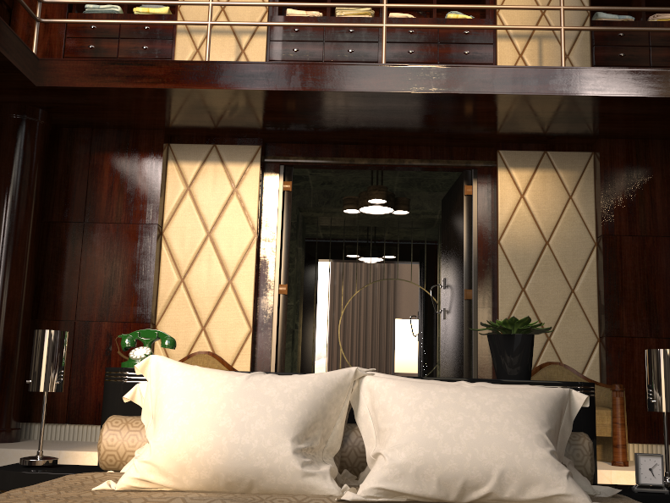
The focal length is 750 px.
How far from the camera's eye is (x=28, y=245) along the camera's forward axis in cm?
431

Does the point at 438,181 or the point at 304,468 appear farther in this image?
the point at 438,181

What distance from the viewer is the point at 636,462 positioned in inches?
80.2

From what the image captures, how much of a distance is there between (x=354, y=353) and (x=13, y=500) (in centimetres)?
510

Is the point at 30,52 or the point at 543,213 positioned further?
the point at 543,213

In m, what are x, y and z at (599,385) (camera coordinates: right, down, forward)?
(1.50, 0.76, 4.24)

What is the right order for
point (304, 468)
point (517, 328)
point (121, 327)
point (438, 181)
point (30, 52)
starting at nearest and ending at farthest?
point (304, 468) → point (517, 328) → point (30, 52) → point (121, 327) → point (438, 181)

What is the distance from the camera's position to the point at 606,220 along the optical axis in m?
4.54

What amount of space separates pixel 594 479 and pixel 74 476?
4.92ft

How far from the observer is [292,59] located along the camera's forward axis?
16.3ft

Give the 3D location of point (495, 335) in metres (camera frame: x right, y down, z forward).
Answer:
(0.52, 0.27, 2.41)

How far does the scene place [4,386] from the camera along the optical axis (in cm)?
412

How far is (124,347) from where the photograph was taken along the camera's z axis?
249 cm

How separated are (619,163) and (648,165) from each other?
0.17 meters

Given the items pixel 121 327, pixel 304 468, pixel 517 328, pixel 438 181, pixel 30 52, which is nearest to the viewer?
pixel 304 468

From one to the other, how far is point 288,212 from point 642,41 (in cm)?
255

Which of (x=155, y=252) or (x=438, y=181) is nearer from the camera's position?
(x=155, y=252)

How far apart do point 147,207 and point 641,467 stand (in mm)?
3390

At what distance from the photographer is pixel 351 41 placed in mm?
4975

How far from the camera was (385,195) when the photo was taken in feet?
17.5

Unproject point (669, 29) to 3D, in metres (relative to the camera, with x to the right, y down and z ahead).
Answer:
(1.82, -1.21, 4.11)

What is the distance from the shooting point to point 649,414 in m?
4.33

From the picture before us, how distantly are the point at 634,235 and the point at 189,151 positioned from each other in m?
2.80
